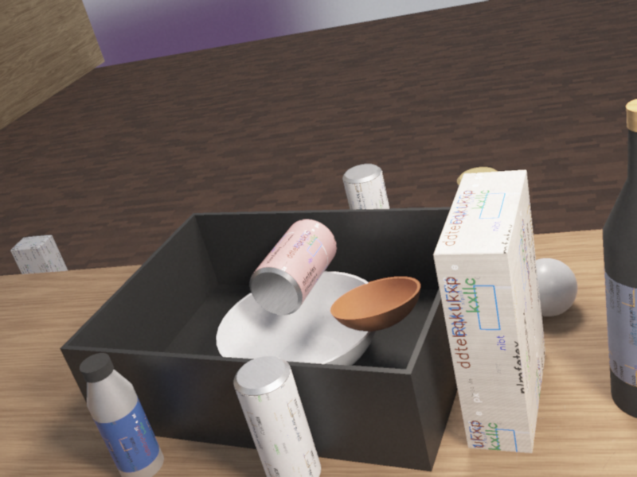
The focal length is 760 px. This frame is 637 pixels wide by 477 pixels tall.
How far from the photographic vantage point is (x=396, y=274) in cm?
97.9

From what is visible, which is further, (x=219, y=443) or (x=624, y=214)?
(x=219, y=443)

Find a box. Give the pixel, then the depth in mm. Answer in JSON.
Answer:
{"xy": [493, 309], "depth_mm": 634}

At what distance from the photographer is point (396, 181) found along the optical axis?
2.94m

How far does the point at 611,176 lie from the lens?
2596 millimetres

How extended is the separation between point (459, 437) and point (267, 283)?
0.887 ft

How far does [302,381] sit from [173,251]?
364mm

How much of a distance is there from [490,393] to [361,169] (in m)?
0.42

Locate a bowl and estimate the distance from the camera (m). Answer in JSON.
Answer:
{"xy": [376, 303], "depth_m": 0.856}

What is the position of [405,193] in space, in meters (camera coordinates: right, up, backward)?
(0.327, 0.169, -2.839)

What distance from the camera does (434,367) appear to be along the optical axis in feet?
2.38

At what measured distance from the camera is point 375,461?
736mm

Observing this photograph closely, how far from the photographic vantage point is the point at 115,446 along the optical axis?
0.77 metres

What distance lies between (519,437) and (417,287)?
0.19 m

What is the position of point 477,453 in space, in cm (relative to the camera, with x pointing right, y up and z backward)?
(15.1, -20.5, -72.1)

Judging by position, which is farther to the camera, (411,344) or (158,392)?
(411,344)

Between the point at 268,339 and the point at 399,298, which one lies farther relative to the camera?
the point at 268,339

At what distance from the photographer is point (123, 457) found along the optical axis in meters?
0.77

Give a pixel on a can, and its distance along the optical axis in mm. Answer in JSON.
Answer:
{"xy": [276, 418], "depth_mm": 679}

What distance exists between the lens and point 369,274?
1.00 m
